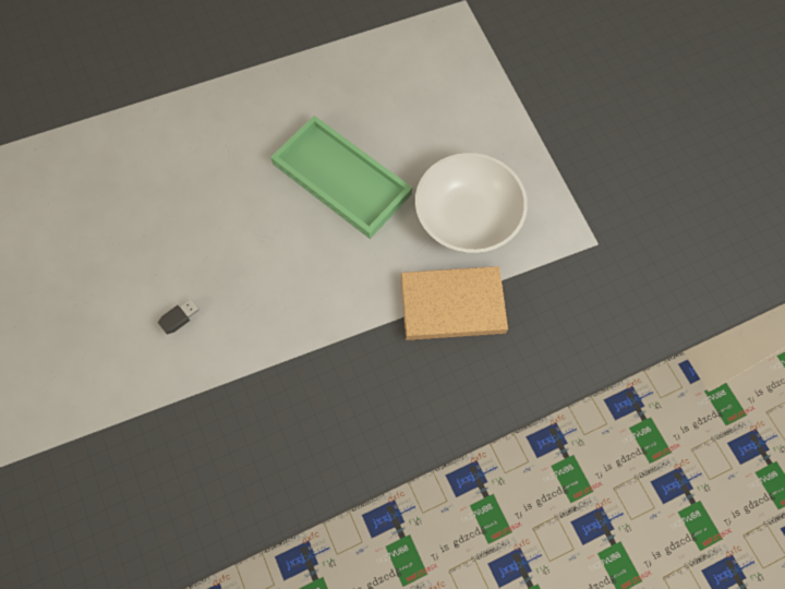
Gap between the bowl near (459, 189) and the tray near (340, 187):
13 millimeters
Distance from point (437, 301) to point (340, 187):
149 millimeters
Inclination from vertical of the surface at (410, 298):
89°
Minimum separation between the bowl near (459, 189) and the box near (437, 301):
14 millimeters
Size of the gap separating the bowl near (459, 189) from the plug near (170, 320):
212 millimeters
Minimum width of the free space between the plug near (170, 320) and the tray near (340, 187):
150 millimeters
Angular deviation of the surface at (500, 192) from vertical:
45°
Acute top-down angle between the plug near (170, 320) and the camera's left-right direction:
40°
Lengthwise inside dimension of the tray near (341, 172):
115 millimeters
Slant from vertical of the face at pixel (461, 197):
90°
